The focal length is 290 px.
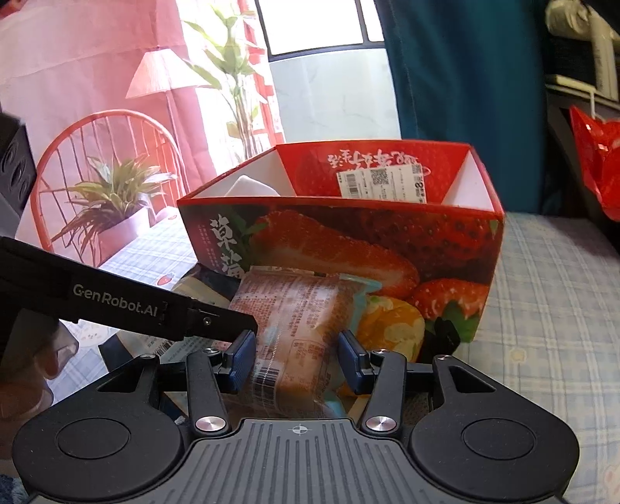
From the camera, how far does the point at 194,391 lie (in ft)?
0.224

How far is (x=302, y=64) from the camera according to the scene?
1673 mm

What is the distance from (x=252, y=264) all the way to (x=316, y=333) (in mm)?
169

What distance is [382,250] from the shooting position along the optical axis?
0.706ft

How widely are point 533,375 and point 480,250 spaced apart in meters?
0.133

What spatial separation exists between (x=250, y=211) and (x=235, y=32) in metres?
0.895

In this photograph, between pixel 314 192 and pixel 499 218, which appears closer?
pixel 499 218

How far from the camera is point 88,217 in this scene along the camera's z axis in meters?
0.486

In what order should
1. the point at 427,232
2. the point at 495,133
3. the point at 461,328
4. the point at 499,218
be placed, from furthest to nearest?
1. the point at 495,133
2. the point at 461,328
3. the point at 427,232
4. the point at 499,218

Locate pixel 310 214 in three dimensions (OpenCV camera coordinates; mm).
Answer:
(11, -45, 226)

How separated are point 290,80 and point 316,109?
0.287 m

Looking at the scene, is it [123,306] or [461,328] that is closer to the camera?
[123,306]

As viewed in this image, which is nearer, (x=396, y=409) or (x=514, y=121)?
(x=396, y=409)

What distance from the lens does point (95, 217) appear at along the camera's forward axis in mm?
504

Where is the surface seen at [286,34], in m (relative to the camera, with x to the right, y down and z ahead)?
(-0.074, -1.745, 1.600)

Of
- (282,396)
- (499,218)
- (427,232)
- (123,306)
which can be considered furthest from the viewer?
(427,232)

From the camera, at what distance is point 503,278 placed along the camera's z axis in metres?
0.286

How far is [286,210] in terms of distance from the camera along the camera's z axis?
9.19 inches

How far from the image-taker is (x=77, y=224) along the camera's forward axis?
46.6 centimetres

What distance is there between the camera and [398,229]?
0.651 feet

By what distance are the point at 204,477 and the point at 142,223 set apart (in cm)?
69.4

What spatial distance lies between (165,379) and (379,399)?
2.53 inches

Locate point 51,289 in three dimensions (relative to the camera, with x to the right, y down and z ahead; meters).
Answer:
(-0.085, 0.006, 0.073)
